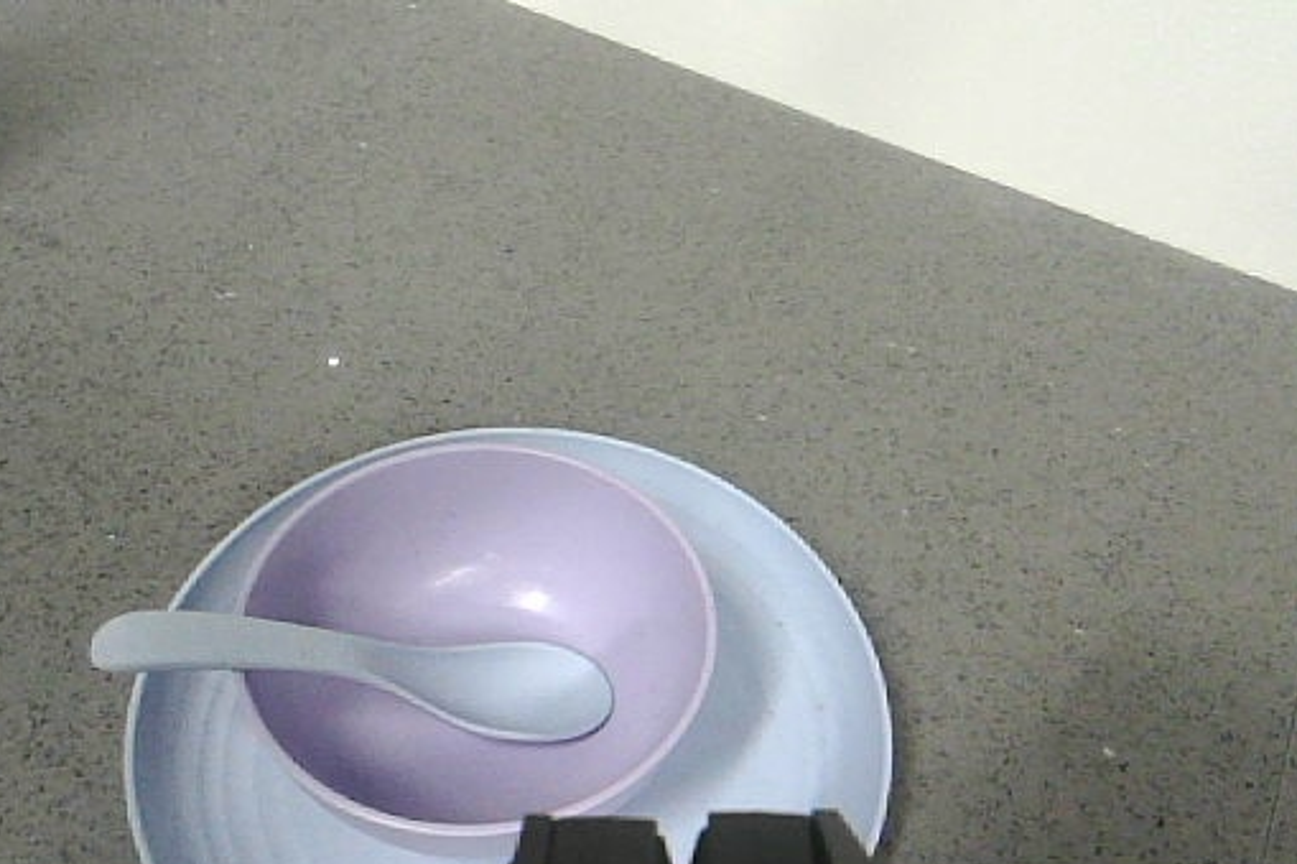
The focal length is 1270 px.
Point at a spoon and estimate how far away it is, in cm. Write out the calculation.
Pixel: (503, 689)
Opposite edges: (90, 651), (610, 699)
Apparent size = sqrt((610 - 90)**2 + (699 - 651)**2) = 522 px
True size ~ 15.1 cm
Depth = focal length * true size / apparent size = 1270 * 15.1 / 522 = 36.7 cm
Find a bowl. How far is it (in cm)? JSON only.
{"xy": [472, 541], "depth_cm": 40.8}
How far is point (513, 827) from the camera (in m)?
0.34
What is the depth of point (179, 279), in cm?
52.0
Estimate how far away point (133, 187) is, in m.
0.55
